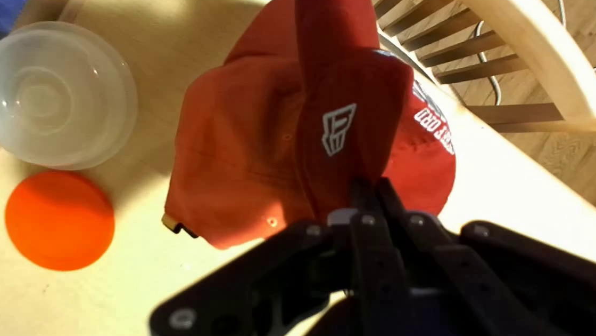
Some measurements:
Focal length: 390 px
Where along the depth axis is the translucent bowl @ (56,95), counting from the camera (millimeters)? 501 mm
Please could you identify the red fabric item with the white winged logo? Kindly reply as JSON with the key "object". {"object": "cap"}
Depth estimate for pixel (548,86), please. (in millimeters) 510 mm
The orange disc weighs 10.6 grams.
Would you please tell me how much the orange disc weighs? 10.6 grams
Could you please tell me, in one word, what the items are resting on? Table
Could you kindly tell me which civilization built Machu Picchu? The Inca civilization
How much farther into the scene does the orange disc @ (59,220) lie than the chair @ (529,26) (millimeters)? 130 mm
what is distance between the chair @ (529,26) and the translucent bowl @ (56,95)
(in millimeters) 588 mm
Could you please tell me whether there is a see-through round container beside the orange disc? Yes, there is.
